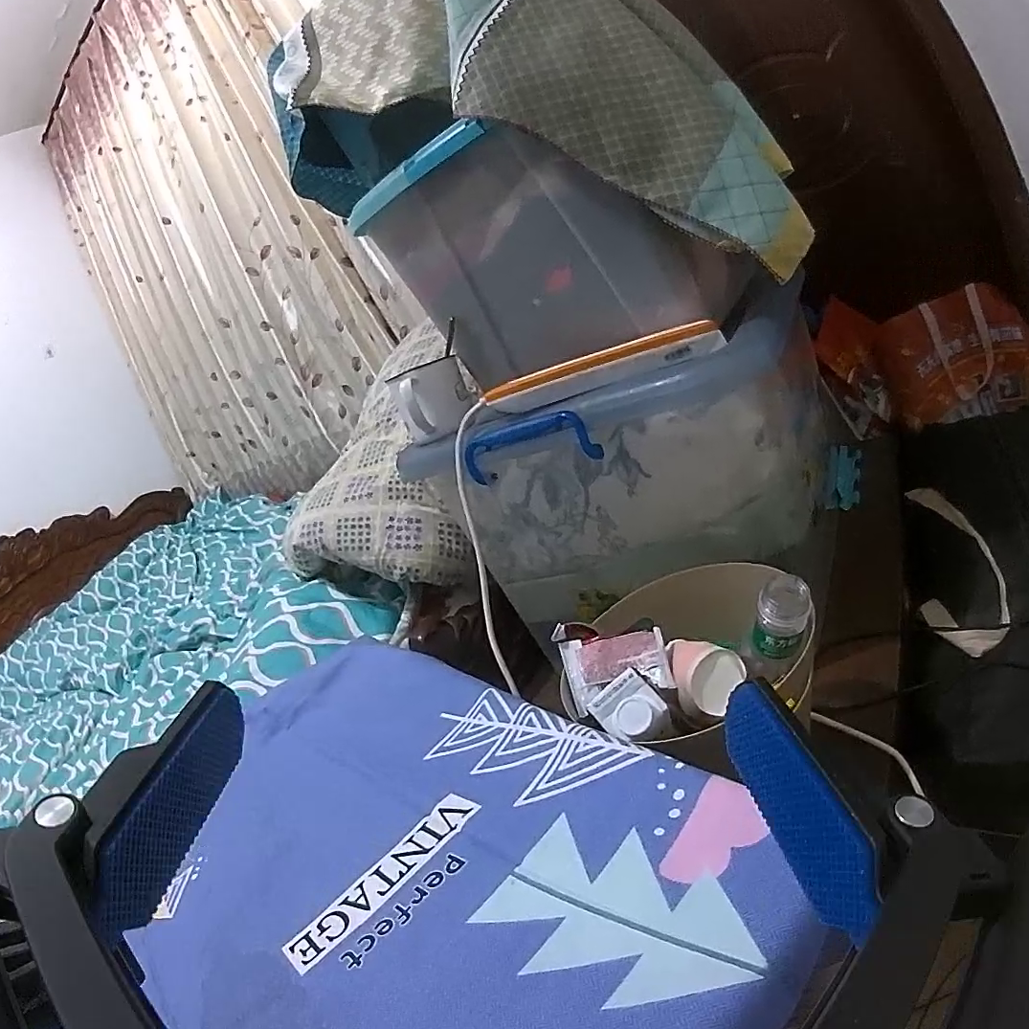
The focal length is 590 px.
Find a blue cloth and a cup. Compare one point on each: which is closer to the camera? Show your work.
Blue cloth: pixel (603, 939), depth ≈ 23.4 cm
Cup: pixel (433, 398), depth ≈ 65.8 cm
Compare the depths: 23.4 < 65.8
Answer: blue cloth
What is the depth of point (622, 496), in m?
0.573
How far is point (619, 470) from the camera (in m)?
0.556
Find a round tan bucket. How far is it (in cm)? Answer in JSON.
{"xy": [709, 601], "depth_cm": 51.8}
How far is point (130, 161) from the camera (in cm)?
163.1
